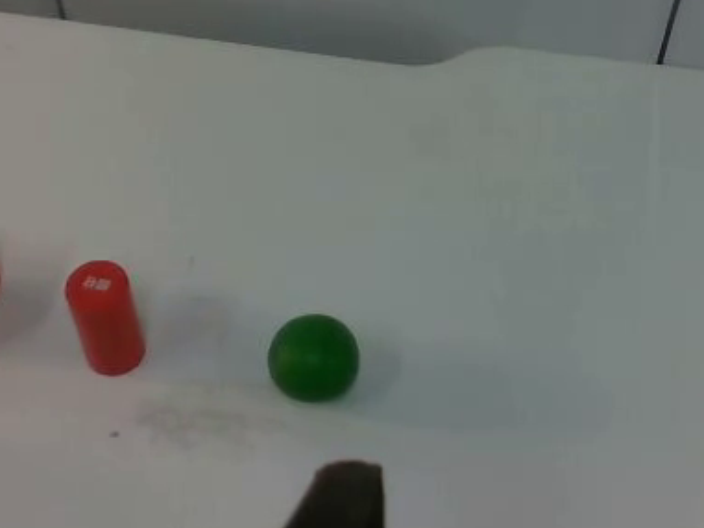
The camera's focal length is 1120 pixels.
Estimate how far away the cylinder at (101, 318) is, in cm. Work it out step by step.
Physical size: about 2.7 cm
Opposite edges: (77, 325), (136, 310)
Apparent size = sqrt((136 - 77)^2 + (325 - 310)^2) = 61 px
Depth = focal length * physical size / apparent size = 1120 * 2.7 / 61 = 49.6 cm
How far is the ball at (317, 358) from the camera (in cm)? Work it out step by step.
Physical size: about 4.2 cm
Opposite edges: (268, 358), (357, 358)
Apparent size = 357 - 268 = 89 px
Depth = focal length * physical size / apparent size = 1120 * 4.2 / 89 = 52.9 cm
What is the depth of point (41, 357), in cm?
56.4
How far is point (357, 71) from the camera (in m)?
0.706
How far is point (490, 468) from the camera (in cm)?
53.7
